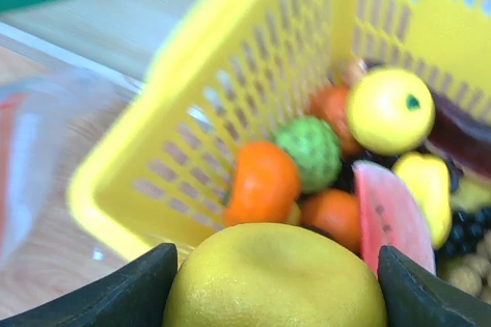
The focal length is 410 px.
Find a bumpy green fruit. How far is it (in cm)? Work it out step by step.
Position in the image: (308, 152)
Endpoints: (292, 120), (332, 183)
Apparent size = sqrt((332 - 292)^2 + (183 - 120)^2) = 75 px
Real size: about 7.4 cm
Depth = focal length * real size / apparent size = 410 * 7.4 / 75 = 40.5 cm
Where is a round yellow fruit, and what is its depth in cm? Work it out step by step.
Position in the image: (389, 110)
Endpoints: (390, 66), (390, 155)
Apparent size = 155 - 66 = 89 px
Real size: about 8.1 cm
Depth = focal length * real size / apparent size = 410 * 8.1 / 89 = 37.3 cm
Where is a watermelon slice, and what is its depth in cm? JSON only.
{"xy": [391, 217], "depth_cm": 32.8}
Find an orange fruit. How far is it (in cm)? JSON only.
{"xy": [262, 179], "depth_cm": 32.7}
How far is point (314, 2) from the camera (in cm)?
34.7
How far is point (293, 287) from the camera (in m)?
0.12
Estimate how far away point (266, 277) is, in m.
0.12
